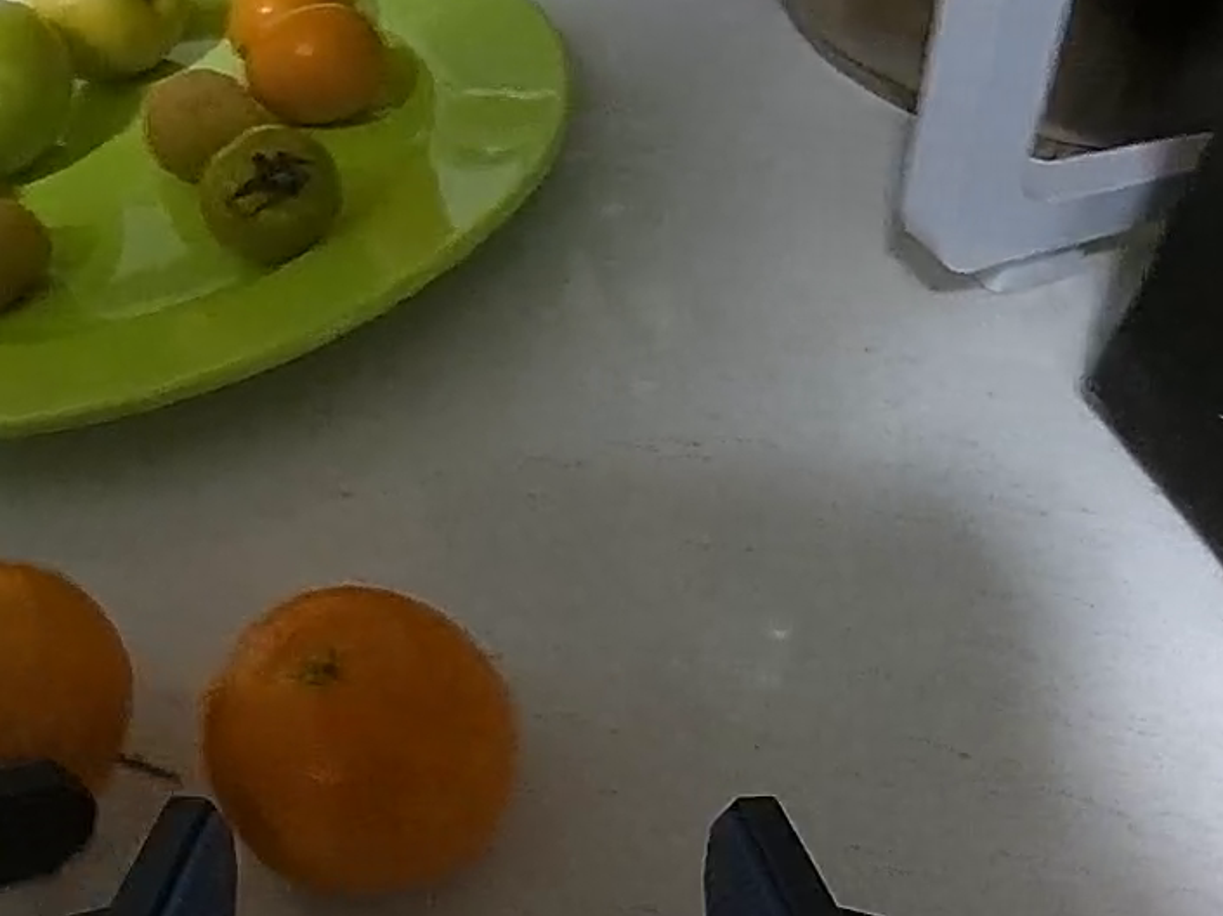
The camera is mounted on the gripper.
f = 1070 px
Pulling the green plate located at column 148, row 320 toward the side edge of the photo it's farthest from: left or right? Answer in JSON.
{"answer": "right"}

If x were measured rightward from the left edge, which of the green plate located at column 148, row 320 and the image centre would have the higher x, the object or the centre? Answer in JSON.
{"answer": "the centre"}

